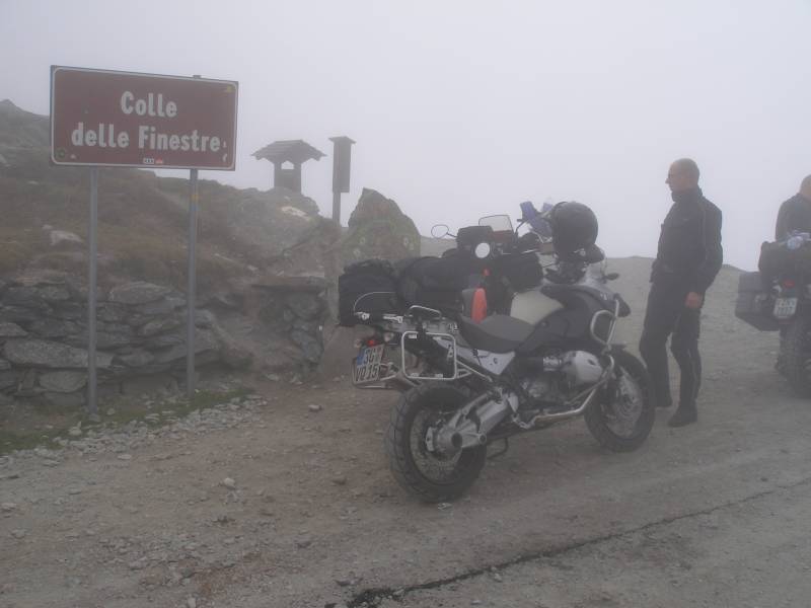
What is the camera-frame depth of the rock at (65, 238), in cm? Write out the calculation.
Edges: (48, 238), (81, 238)
Physical span across the view ≈ 30.3 cm
Span in pixels = 81 - 48 = 33 px
Focal length ≈ 760 px
Distance = focal length × physical span / span in pixels = 760 × 30.3 / 33 = 697.8 cm
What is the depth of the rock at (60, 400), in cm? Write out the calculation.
Edges: (40, 397), (84, 397)
Physical span across the view ≈ 35.7 cm
Span in pixels = 84 - 40 = 44 px
Distance = focal length × physical span / span in pixels = 760 × 35.7 / 44 = 616.6 cm
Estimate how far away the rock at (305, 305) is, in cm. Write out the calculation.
Edges: (286, 305), (323, 305)
Physical span across the view ≈ 36.6 cm
Span in pixels = 323 - 286 = 37 px
Distance = focal length × physical span / span in pixels = 760 × 36.6 / 37 = 751.8 cm
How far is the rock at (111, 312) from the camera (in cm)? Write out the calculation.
Edges: (97, 312), (127, 312)
Physical span across the view ≈ 24.7 cm
Span in pixels = 127 - 97 = 30 px
Distance = focal length × physical span / span in pixels = 760 × 24.7 / 30 = 625.7 cm
